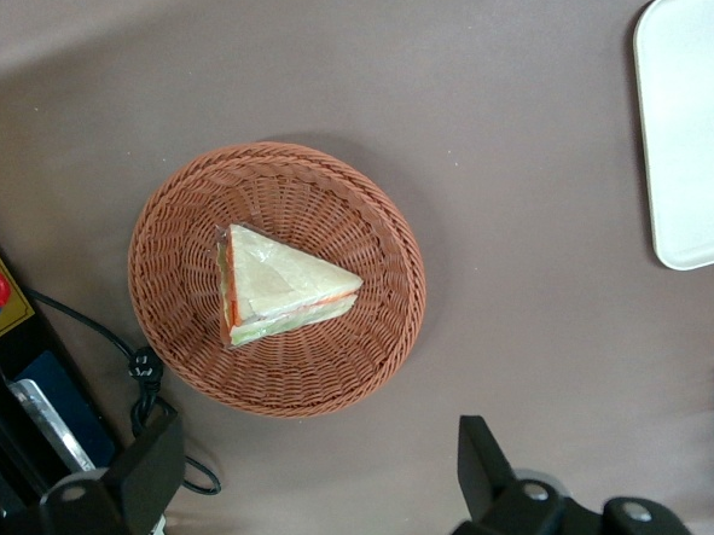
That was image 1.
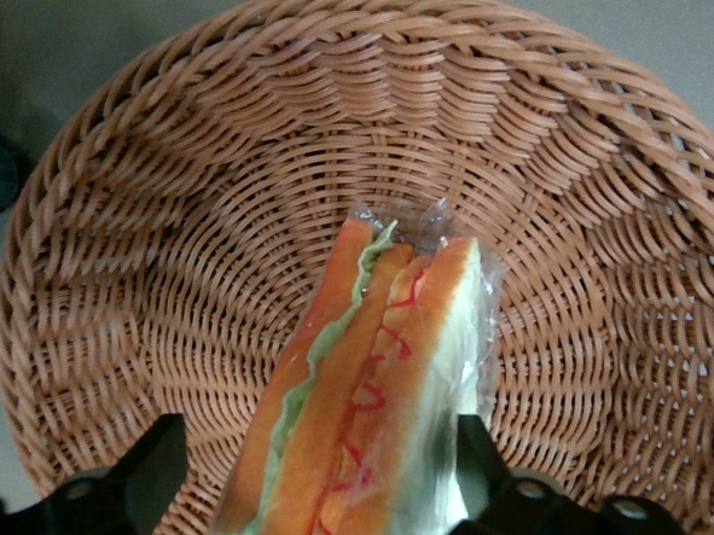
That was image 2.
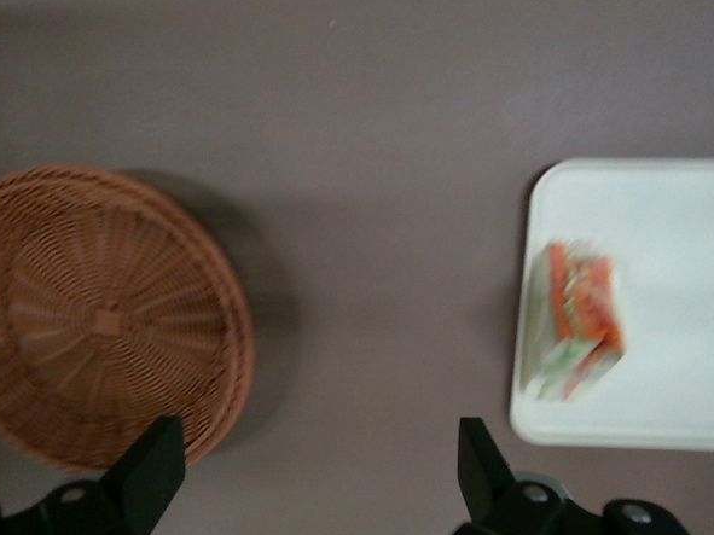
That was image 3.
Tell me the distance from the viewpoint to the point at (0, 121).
16.5 inches
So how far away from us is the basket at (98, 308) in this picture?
17.6 inches
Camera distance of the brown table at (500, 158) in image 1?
18.1 inches
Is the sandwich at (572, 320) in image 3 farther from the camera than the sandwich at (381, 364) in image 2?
Yes
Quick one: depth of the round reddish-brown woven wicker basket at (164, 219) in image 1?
17.7 inches
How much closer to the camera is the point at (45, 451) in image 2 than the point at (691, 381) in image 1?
13.6 inches
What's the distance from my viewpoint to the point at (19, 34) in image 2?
8.0 inches
